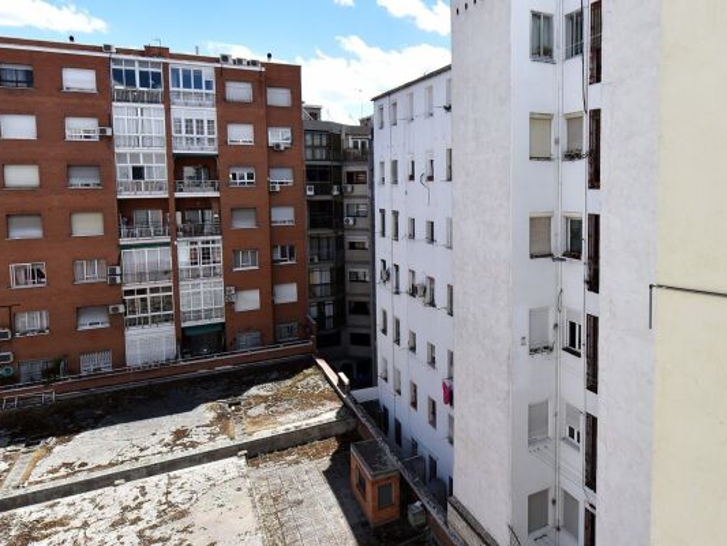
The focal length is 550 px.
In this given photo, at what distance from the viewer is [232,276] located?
1310 inches

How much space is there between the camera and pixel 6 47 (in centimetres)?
2770

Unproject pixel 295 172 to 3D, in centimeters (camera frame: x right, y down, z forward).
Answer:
(-436, -641, 3478)

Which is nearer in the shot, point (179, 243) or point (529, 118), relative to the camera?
point (529, 118)

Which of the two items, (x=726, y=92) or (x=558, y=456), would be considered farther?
(x=558, y=456)

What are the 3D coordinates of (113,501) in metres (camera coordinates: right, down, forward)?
(-8.95, 8.18, 19.40)

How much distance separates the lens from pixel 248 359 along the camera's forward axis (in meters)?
32.3

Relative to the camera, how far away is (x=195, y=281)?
32.4 m

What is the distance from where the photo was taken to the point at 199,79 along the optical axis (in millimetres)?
31689

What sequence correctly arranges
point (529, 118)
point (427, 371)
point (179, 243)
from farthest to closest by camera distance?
point (179, 243) → point (427, 371) → point (529, 118)

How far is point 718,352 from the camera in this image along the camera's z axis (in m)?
3.54

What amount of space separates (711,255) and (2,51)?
33.7m

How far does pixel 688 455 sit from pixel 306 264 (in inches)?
1292

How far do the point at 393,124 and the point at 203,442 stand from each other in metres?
16.2

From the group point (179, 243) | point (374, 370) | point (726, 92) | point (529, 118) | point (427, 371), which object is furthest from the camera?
point (374, 370)

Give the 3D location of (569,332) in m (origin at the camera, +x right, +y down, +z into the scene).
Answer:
(5.45, 1.57, 14.55)

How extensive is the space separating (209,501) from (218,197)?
61.1 ft

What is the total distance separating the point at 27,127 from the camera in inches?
1117

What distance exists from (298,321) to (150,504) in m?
17.9

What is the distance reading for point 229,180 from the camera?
32.7 m

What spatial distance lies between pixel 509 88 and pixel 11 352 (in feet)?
93.7

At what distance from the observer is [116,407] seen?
27.1 metres

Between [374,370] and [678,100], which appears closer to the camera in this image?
[678,100]
